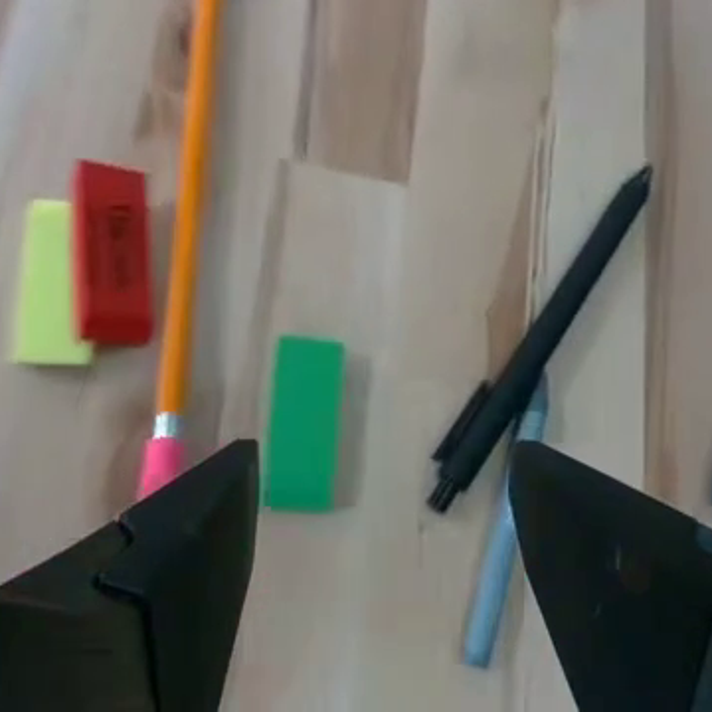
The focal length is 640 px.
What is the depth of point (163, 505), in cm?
7.8
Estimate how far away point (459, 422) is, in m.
0.197
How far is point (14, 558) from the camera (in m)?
0.167
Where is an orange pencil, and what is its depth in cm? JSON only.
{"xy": [186, 218], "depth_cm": 18.9}
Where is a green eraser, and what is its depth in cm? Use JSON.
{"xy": [303, 420], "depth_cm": 18.4}
